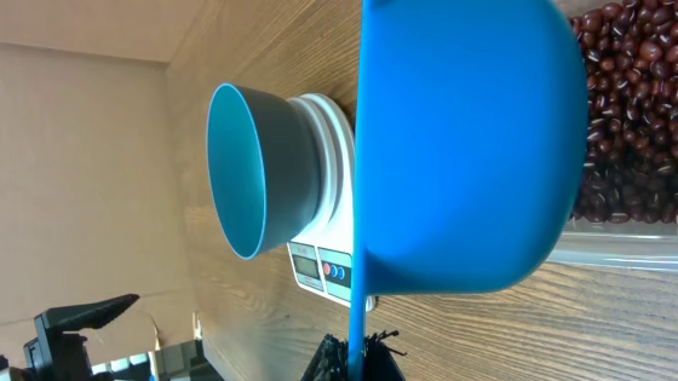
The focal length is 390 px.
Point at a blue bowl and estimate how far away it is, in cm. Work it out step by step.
Location: (260, 145)
Edge pixels: (250, 90), (276, 245)
Size in pixels = sqrt((276 - 250)**2 + (245 - 90)**2) = 157 px
Real size ~ 13.6 cm
Distance from the camera = focal length * real size / size in pixels = 390 * 13.6 / 157 = 33.8 cm
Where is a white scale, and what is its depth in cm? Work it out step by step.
Location: (322, 246)
Edge pixels: (319, 294), (322, 95)
Size in pixels = sqrt((322 - 319)**2 + (294 - 95)**2) = 199 px
Real size ~ 21.7 cm
Distance from the camera = focal length * real size / size in pixels = 390 * 21.7 / 199 = 42.5 cm
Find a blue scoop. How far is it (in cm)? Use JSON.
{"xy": [472, 98], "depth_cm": 7.2}
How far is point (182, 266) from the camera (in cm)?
110.3
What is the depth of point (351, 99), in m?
0.378
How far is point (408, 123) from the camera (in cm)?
7.2
